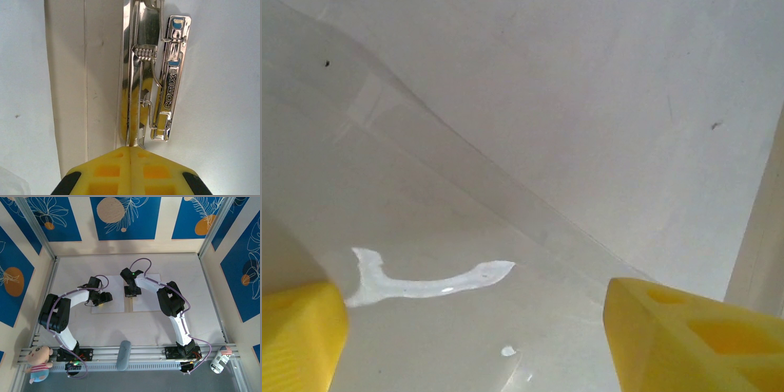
The lateral shift required before the jaws line up with the folder near 441,82 is 0.6 centimeters to the left.
Centering the claw on the files near 546,19 means moving it 1.7 centimeters to the right and 5.7 centimeters up.
Looking through the wrist camera, the vertical separation between the gripper's forward line and the folder near 441,82 is 4.6 centimeters up.
